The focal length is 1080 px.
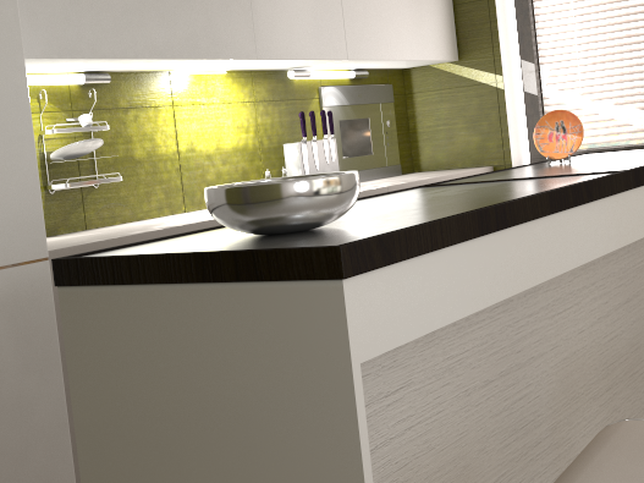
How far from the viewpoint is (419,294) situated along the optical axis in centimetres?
193

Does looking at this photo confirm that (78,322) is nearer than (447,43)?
Yes

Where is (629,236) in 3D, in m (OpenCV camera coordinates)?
(0.83, -0.01, 2.92)

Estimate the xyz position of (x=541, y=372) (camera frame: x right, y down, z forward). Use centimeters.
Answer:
(58, 35, 289)

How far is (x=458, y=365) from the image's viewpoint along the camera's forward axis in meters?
2.50

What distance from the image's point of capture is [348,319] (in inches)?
68.4

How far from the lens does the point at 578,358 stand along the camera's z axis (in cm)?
312

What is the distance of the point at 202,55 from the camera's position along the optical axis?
3763 mm

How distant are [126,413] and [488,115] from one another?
12.1 feet

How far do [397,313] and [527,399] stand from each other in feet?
3.47

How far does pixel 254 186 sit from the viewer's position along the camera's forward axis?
2.02m

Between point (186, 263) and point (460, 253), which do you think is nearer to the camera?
point (186, 263)

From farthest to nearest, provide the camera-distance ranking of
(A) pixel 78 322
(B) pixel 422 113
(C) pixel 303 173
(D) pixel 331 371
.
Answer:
(B) pixel 422 113 > (C) pixel 303 173 > (A) pixel 78 322 > (D) pixel 331 371

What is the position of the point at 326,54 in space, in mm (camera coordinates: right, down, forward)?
(20, -769, 4426)

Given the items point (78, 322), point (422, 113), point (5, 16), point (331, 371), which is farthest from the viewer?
point (422, 113)

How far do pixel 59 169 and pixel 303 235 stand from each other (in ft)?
5.98

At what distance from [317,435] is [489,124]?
381cm

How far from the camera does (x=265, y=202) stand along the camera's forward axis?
2.02 meters

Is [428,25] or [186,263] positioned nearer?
[186,263]

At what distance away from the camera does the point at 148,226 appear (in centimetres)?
356

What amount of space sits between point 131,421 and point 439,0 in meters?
3.71

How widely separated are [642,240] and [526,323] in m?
1.02

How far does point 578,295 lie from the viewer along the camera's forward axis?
3142 millimetres
